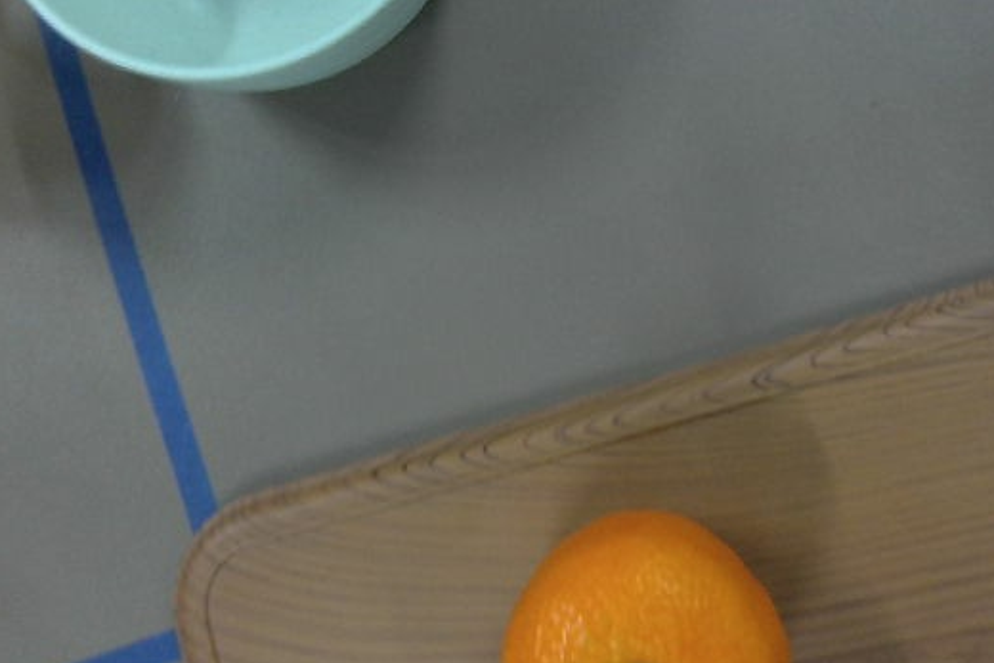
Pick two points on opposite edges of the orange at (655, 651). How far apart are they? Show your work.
Actual size ≈ 6.9 cm
Edges: (503, 651), (790, 651)
Apparent size = 790 − 503 = 287 px
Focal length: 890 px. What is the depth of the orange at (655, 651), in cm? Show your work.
Depth = focal length × actual size / apparent size = 890 × 6.9 / 287 = 21.4 cm
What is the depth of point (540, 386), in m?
0.273
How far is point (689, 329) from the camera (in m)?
0.270
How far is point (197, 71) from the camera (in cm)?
22.9
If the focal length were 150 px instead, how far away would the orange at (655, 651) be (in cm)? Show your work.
Depth = focal length × actual size / apparent size = 150 × 6.9 / 287 = 3.6 cm
